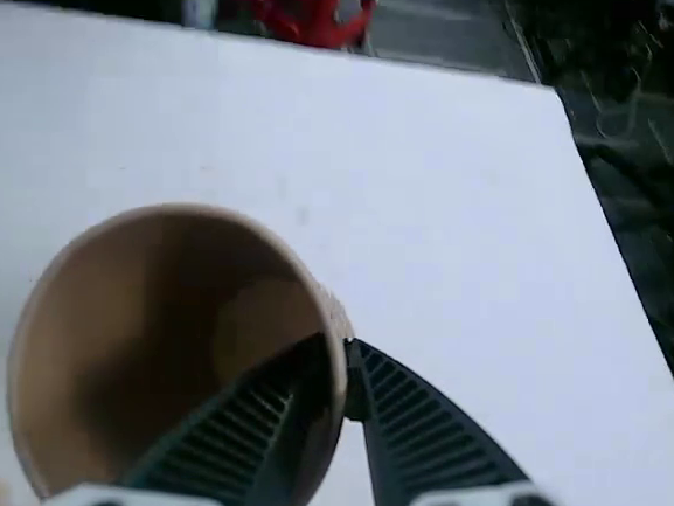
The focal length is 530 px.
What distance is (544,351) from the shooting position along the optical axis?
1.327 feet

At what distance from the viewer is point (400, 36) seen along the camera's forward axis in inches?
66.40

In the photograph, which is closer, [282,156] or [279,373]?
[279,373]

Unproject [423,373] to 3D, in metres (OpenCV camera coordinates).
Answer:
(0.061, 0.084, 0.365)

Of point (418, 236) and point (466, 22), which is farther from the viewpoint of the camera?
point (466, 22)

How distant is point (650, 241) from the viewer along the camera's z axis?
5.317 feet

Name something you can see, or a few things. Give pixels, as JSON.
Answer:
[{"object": "raised paper cup", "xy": [152, 334]}]

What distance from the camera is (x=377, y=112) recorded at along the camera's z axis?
45.2 centimetres

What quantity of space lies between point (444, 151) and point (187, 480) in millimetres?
411

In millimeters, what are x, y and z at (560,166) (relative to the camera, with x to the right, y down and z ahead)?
(213, -83, 497)

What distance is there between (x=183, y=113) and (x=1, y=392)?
21.4 centimetres

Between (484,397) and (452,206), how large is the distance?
157 mm

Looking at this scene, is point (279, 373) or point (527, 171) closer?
point (279, 373)

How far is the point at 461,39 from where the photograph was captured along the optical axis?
1.779m

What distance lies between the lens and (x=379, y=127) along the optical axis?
0.445 meters

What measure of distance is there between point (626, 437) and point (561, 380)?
6.6 centimetres

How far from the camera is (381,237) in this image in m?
0.401

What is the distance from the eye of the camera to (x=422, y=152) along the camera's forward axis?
0.449m
